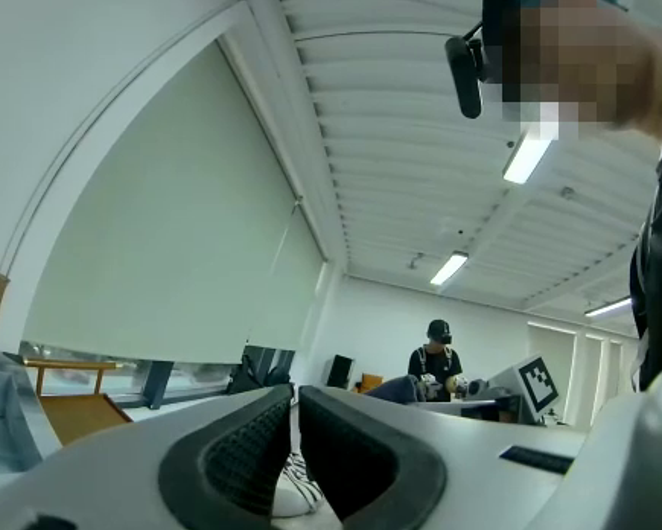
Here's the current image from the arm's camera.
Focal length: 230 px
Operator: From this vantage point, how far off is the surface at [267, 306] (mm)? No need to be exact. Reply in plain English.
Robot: 2260 millimeters from the camera.
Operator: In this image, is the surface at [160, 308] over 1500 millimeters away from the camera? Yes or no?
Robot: no
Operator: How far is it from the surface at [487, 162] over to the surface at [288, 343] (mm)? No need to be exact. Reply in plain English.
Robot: Straight line: 3060 millimeters.
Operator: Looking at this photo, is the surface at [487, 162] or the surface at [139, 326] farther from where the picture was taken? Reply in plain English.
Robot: The surface at [487, 162] is deeper.
